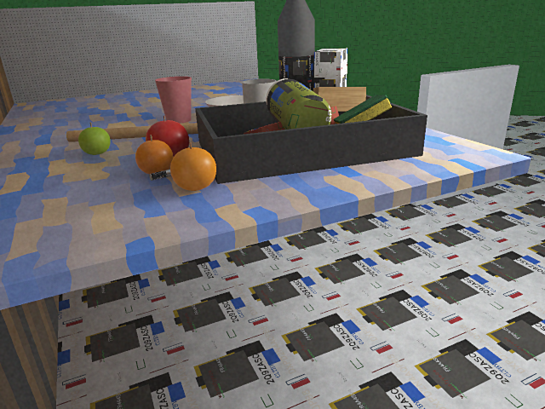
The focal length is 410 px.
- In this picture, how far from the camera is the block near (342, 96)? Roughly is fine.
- roughly 87 centimetres
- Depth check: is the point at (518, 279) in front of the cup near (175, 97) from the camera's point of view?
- no
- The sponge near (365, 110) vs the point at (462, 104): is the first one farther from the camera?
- no
